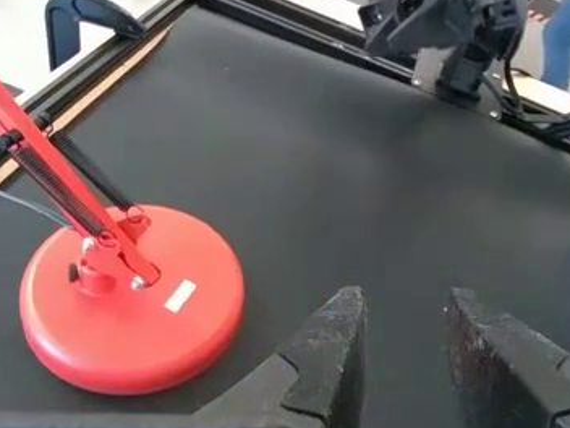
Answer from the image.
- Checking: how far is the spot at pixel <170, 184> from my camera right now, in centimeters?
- The depth at the spot at pixel <170, 184> is 49.4 cm.
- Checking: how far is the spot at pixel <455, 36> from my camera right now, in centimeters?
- The depth at the spot at pixel <455, 36> is 46.4 cm.
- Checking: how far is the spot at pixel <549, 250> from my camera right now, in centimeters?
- The depth at the spot at pixel <549, 250> is 53.1 cm.
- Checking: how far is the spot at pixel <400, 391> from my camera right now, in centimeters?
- The depth at the spot at pixel <400, 391> is 39.2 cm.
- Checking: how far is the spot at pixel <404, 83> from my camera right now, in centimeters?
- The depth at the spot at pixel <404, 83> is 69.4 cm.
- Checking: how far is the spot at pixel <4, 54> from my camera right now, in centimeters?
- The depth at the spot at pixel <4, 54> is 199.2 cm.
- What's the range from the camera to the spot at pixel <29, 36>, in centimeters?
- In camera coordinates, the spot at pixel <29, 36> has a depth of 209.8 cm.
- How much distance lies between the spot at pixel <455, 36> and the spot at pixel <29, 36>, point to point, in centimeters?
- distance from the spot at pixel <455, 36> to the spot at pixel <29, 36> is roughly 202.3 cm
